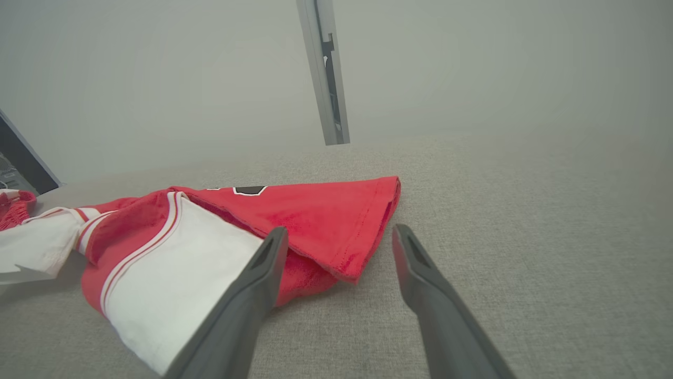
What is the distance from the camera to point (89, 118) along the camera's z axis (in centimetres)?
71.0

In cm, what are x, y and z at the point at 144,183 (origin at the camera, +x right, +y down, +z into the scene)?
(-29.4, -4.0, 39.3)

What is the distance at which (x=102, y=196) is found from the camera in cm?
38.2

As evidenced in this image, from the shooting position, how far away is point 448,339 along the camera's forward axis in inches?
2.45

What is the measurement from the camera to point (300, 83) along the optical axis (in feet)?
2.024

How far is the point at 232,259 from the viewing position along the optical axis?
169mm

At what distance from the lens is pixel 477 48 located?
54.0 cm

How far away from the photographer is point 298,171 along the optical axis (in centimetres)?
33.5

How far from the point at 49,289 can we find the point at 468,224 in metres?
0.376

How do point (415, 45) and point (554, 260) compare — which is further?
point (415, 45)

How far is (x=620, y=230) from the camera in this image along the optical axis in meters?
0.185

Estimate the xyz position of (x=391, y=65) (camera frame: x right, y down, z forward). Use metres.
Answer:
(0.124, -0.326, 0.580)

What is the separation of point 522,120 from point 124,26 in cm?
95.6

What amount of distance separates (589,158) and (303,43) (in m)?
0.554

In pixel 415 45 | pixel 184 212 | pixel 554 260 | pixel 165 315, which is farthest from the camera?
pixel 415 45

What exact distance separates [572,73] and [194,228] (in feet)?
2.559

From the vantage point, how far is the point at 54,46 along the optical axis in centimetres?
59.8

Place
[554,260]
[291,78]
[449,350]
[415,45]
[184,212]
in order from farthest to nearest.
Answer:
[291,78]
[415,45]
[184,212]
[554,260]
[449,350]

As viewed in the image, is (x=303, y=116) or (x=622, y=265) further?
(x=303, y=116)

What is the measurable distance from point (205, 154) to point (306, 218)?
0.663 metres

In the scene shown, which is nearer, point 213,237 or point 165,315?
point 165,315

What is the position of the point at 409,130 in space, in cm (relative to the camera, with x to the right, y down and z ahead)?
(18.7, -20.5, 66.2)

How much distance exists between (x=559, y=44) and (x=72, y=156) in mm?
1338
